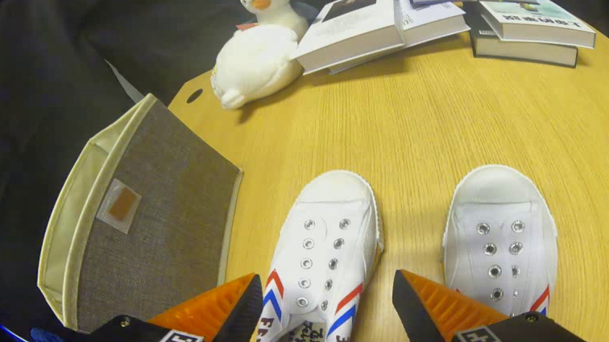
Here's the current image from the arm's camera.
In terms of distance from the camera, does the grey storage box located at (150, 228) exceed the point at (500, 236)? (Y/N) Y.
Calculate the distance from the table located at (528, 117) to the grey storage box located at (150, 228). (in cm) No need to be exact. That's roughly 41 centimetres.
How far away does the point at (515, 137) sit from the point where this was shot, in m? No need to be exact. 0.21 metres.
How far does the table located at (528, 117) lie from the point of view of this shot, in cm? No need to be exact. 21 centimetres.
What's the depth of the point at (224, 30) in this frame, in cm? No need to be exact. The point at (224, 30) sits about 70 centimetres away.
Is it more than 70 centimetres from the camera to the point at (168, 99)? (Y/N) Y.
